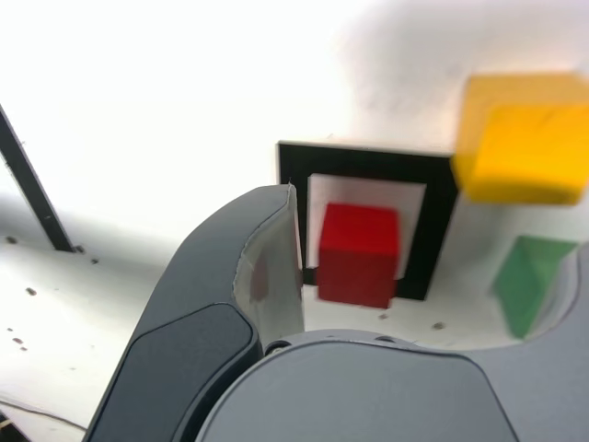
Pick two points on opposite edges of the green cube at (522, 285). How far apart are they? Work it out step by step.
True size ≈ 4.8 cm
Opposite edges: (505, 317), (548, 239)
Size in the image = √((548 − 505)² + (317 − 239)²) = 89 px
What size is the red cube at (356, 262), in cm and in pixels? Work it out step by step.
True size ≈ 5.3 cm
Opposite edges: (352, 303), (364, 206)
Size in the image = √((364 − 352)² + (303 − 206)²) = 98 px
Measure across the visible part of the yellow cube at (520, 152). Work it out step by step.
True size ≈ 5.2 cm
Opposite edges: (520, 75), (520, 203)
Size in the image = 203 − 75 = 128 px
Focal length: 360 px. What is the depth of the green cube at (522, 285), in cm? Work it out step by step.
Distance from the camera = focal length × true size ÷ size in the image = 360 × 4.8 ÷ 89 = 19.4 cm
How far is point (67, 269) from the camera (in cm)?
29.9
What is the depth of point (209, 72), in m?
0.175
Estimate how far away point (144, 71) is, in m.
0.182
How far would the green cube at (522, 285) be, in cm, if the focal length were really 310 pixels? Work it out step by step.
Distance from the camera = focal length × true size ÷ size in the image = 310 × 4.8 ÷ 89 = 16.7 cm
